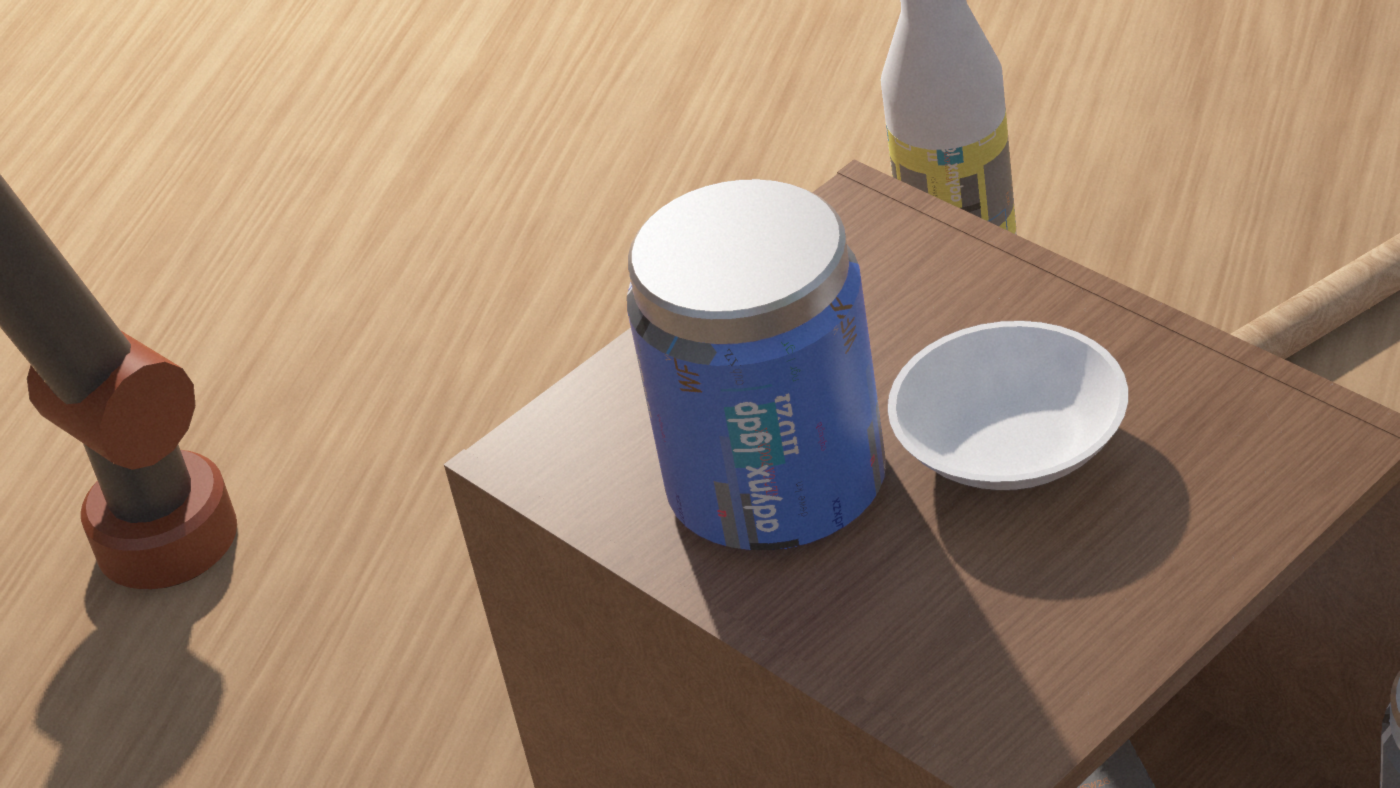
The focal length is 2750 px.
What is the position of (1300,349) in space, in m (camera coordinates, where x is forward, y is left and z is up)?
(1.363, -0.297, 0.022)

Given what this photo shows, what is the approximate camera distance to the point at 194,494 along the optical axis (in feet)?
4.46

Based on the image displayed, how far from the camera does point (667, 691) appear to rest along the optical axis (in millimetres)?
1031

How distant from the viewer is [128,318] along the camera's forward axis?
1534 millimetres

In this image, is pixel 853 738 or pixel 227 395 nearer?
pixel 853 738

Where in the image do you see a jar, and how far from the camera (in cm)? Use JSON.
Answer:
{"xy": [756, 364], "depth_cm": 93.7}

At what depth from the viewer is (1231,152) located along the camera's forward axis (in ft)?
4.93

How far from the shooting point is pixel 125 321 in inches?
60.33

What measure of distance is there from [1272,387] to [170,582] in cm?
58.5

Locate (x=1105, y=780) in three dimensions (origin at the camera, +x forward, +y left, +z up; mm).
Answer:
(1127, -166, -158)

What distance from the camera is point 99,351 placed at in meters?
1.28

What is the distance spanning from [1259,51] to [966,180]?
11.46 inches

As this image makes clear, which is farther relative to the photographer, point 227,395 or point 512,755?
point 227,395

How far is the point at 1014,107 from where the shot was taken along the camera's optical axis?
1562 mm

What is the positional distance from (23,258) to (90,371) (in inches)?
3.01

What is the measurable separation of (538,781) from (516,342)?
34.7 cm

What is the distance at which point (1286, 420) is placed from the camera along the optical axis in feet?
3.33

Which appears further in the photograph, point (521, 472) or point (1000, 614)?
point (521, 472)
